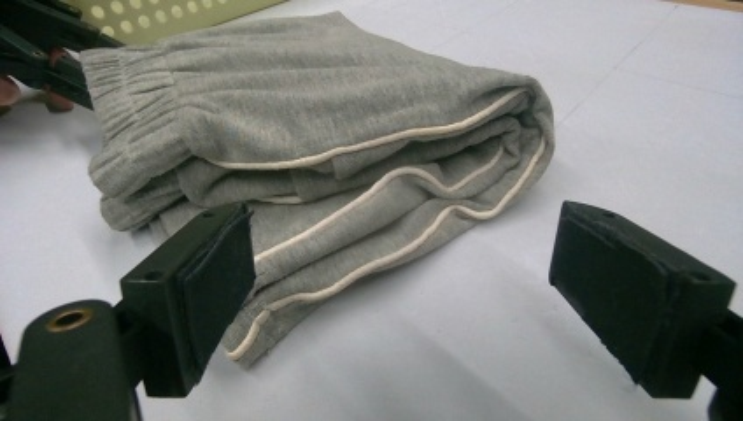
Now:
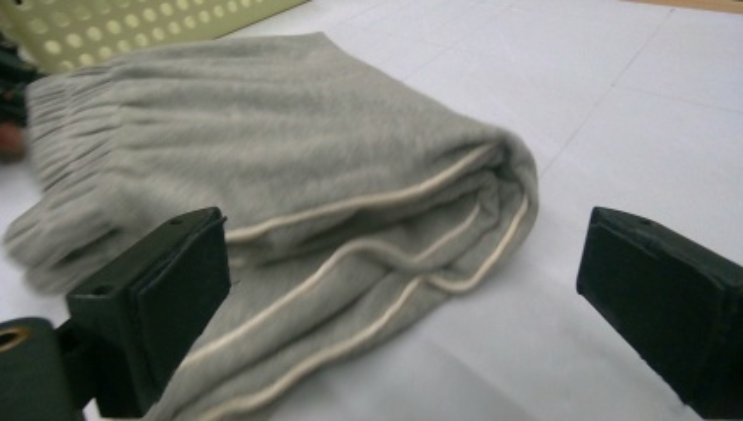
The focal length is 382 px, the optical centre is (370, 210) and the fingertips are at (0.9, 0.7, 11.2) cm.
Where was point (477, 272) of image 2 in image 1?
[500, 202]
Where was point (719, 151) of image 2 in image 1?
[706, 126]
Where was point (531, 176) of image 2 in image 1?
[549, 121]
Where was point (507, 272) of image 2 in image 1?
[523, 205]
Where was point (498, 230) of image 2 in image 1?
[518, 169]
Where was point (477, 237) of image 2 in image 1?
[501, 174]
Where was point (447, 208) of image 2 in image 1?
[474, 152]
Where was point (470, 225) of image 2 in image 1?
[496, 163]
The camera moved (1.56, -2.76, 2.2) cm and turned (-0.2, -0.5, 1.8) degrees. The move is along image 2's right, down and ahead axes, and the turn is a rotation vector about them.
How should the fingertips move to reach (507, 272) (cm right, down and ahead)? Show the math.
Same point in image 1: (523, 205)
Lens distortion: small
Without the rotation = (523, 205) rotated by (0.2, 0.5, -1.8) degrees = (527, 199)
Shift in y = 199 - 272 = -73 px
Pixels from centre = 199 - 210 = -11 px
Depth = (focal length * move down - pixels from centre * move ahead) / shift = (382 * (-2.76) - (-11) * 2.2) / (-73) = (-1054.32 - (-24.2)) / (-73) = -1030.12 / (-73) = 14.1 cm
Right of the camera = (x - centre x) * depth / focal length = (507 - 370) * 14.1 / 382 = 5.1 cm
Down from the camera = (y - centre y) * depth / focal length = (272 - 210) * 14.1 / 382 = 2.3 cm
Offset = (right, down, depth) - fingertips = (5.1, 2.3, 14.1) - (0.9, 0.7, 11.2) = (4.2, 1.6, 2.9) cm
Would closing now pinch that exact spot? no
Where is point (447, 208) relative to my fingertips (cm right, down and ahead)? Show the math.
Same point in image 1: (474, 152)
Lens distortion: small
Without the rotation = (474, 152) rotated by (0.2, 0.5, -1.8) degrees = (476, 147)
Shift in y = 147 - 208 = -61 px
Pixels from centre = 147 - 210 = -63 px
Depth = (focal length * move down - pixels from centre * move ahead) / shift = (382 * (-2.76) - (-63) * 2.2) / (-61) = (-1054.32 - (-138.6)) / (-61) = -915.72 / (-61) = 15.0 cm
Right of the camera = (x - centre x) * depth / focal length = (447 - 370) * 15.0 / 382 = 3.0 cm
Down from the camera = (y - centre y) * depth / focal length = (208 - 210) * 15.0 / 382 = -0.1 cm
Offset = (right, down, depth) - fingertips = (3.0, -0.1, 15.0) - (0.9, 0.7, 11.2) = (2.1, -0.8, 3.8) cm
Would closing now pinch that exact spot? no
